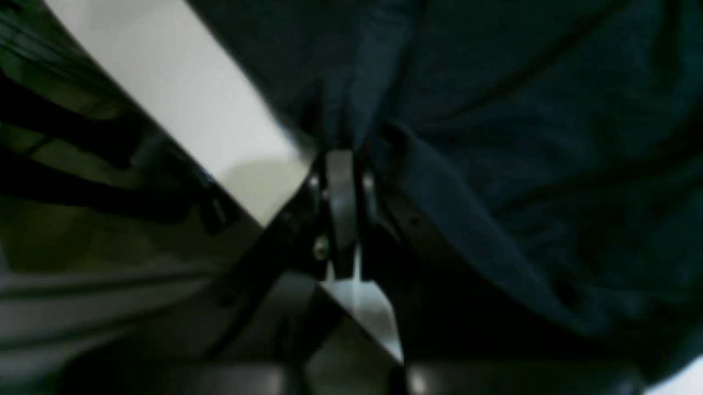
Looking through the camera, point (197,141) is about 16 cm away.
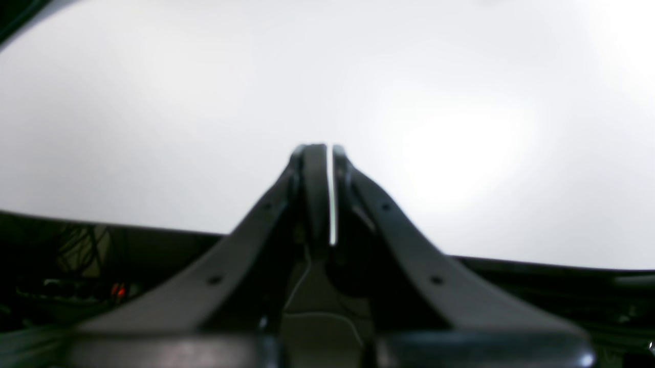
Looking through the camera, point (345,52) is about 22 cm away.
